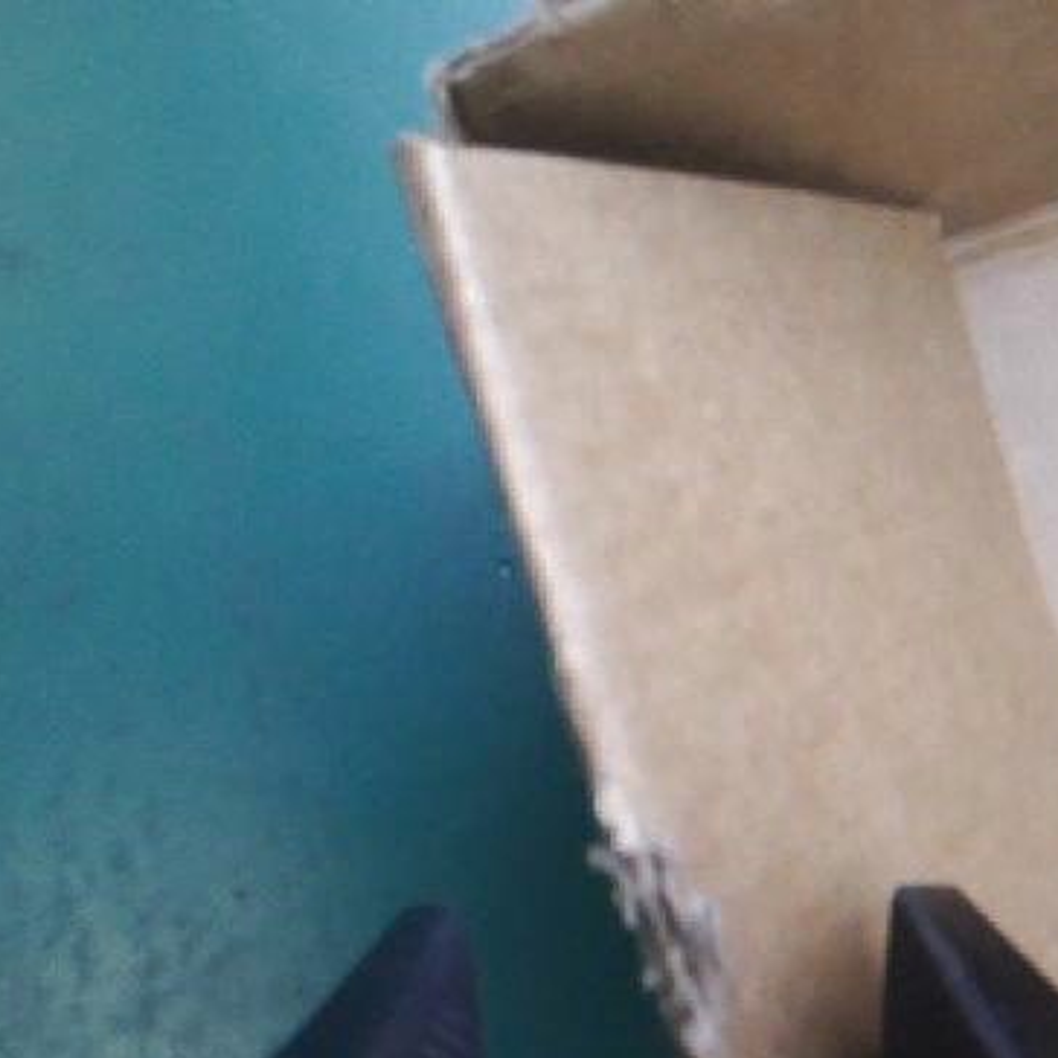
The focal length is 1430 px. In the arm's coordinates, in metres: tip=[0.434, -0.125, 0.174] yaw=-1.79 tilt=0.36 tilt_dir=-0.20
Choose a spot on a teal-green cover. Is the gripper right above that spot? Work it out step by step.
Teal-green cover: at (65, 582)
Where the gripper would land: (682, 1003)
Error right in the image ≈ -0.094 m
Error up in the image ≈ 0.041 m
Image right, in the arm's axes = (cos(yaw), sin(yaw)) = (cos(-1.79), sin(-1.79)) = (-0.217, -0.976)
Image up, in the arm's axes = (-sin(yaw), cos(yaw)) = (0.976, -0.217)
Move = error right · image right + error up · image up = -0.094 · (-0.217, -0.976) + 0.041 · (0.976, -0.217) = (0.060, 0.083) m
Goal = tip + move = (0.434, -0.125) + (0.060, 0.083) = (0.494, -0.042) m
Length of the move = √(0.060² + 0.083²) = 0.102 m
Lined up (within 0.02 m)? 0.102 ≥ 0.02, so no
